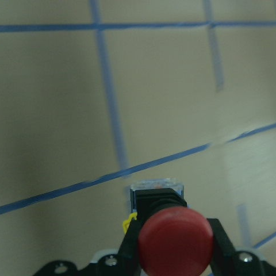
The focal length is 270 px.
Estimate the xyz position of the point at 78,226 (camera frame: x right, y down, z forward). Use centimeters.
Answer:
(-8.4, 12.4, 38.2)

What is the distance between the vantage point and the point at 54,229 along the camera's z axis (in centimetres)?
37.0

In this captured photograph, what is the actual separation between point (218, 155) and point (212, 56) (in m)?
0.178

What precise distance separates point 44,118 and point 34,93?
35 mm

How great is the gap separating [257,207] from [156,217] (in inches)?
17.48

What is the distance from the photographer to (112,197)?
0.401 metres

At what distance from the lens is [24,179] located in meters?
0.361

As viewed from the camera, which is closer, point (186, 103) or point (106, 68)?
point (106, 68)

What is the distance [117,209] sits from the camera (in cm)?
40.3

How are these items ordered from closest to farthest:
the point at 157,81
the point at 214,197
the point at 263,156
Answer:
the point at 157,81, the point at 214,197, the point at 263,156

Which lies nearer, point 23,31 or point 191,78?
point 23,31

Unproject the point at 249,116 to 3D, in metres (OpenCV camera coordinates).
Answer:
(0.213, -0.041, 0.501)

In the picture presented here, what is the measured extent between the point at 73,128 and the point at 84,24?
0.496ft

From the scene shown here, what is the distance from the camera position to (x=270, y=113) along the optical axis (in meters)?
0.519

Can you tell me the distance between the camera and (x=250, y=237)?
1.617 ft

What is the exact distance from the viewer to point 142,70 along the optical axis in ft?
1.394

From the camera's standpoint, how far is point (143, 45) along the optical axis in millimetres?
426

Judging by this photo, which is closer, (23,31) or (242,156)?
(23,31)

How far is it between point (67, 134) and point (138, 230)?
0.895ft

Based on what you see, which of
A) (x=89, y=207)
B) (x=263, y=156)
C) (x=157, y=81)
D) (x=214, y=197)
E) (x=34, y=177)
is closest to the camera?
(x=34, y=177)

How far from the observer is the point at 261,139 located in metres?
0.509

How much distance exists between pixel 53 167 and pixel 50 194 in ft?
0.117

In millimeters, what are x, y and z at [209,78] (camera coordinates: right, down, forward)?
(127, -107, 471)
